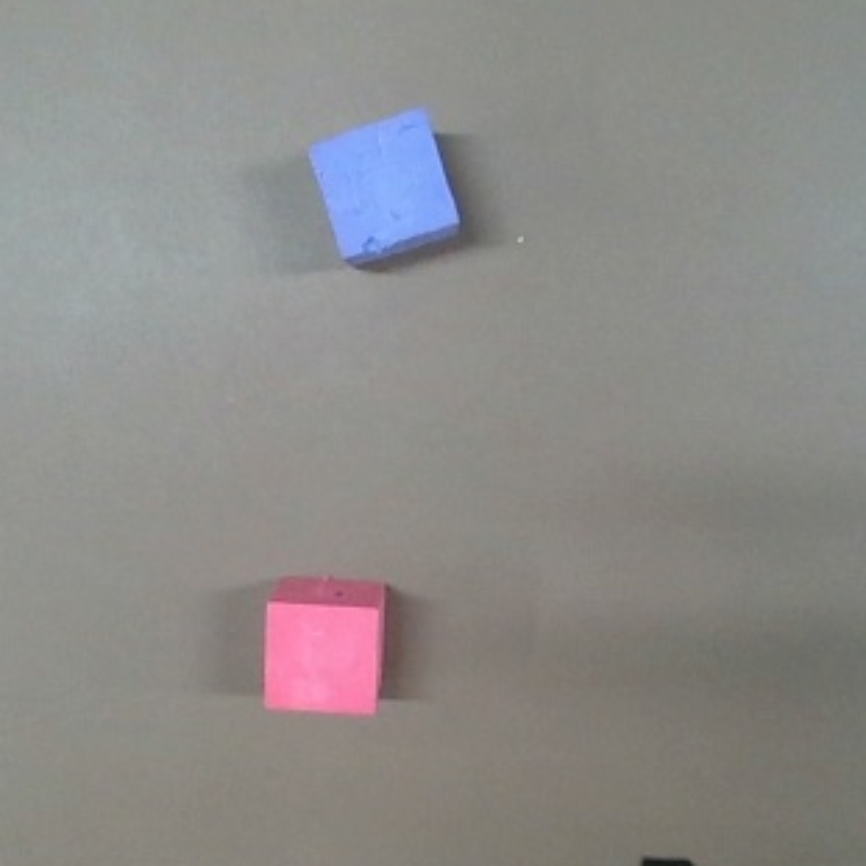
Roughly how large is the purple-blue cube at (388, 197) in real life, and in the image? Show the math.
Real size ≈ 6.3 cm
Edge pixels: (366, 126), (405, 251)
Apparent size = √((405 − 366)² + (251 − 126)²) = 131 px
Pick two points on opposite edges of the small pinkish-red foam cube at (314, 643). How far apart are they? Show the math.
Real size ≈ 6.2 cm
Edge pixels: (265, 640), (382, 649)
Apparent size = √((382 − 265)² + (649 − 640)²) = 117 px
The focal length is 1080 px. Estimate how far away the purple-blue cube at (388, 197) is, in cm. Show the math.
Distance = focal length × real size ÷ apparent size = 1080 × 6.3 ÷ 131 = 51.9 cm
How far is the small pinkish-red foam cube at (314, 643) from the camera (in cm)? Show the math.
Distance = focal length × real size ÷ apparent size = 1080 × 6.2 ÷ 117 = 57.2 cm
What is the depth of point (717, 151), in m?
0.578
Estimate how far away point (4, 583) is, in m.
0.633
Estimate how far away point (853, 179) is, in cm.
57.8
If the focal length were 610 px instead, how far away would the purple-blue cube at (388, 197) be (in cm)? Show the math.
Distance = focal length × real size ÷ apparent size = 610 × 6.3 ÷ 131 = 29.3 cm
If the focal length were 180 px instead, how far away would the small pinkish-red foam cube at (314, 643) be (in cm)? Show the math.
Distance = focal length × real size ÷ apparent size = 180 × 6.2 ÷ 117 = 9.5 cm
